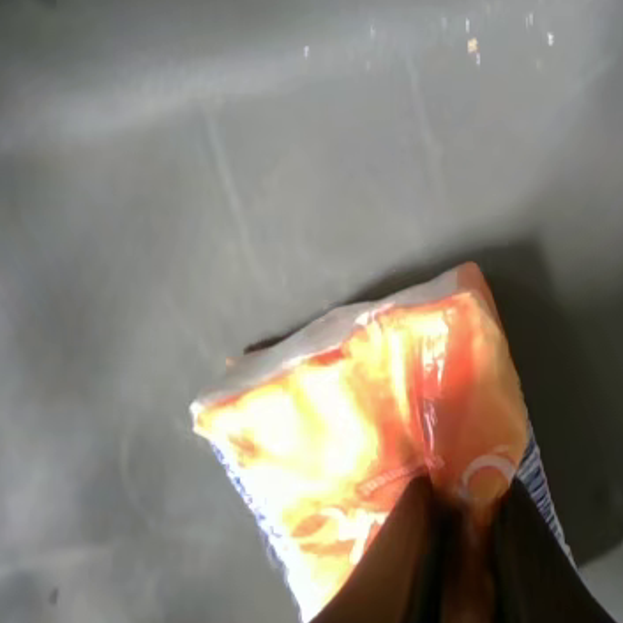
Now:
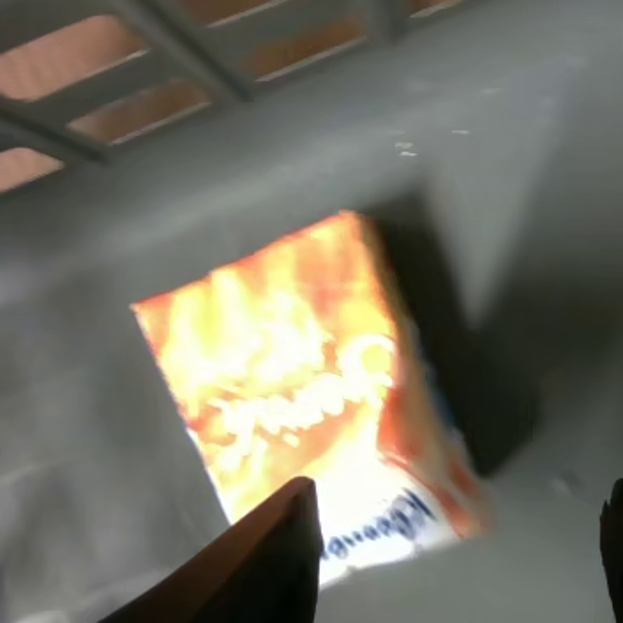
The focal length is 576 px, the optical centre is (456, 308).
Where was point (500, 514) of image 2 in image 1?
hidden
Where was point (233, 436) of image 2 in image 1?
moved
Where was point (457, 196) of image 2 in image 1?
[538, 123]
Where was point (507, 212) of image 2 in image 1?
[598, 154]
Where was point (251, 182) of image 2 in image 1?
[260, 61]
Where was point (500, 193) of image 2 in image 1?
[594, 127]
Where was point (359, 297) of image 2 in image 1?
moved
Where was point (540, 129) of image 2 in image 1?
out of view
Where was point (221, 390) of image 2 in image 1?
moved
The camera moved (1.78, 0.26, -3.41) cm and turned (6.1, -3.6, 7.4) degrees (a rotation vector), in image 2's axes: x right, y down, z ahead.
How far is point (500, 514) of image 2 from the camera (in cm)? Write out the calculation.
In image 1: hidden, so can't triangulate
Depth by eye ~ 14.7 cm
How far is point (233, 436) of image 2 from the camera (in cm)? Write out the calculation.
In image 1: it moved, so can't triangulate
Depth by eye ~ 12.0 cm
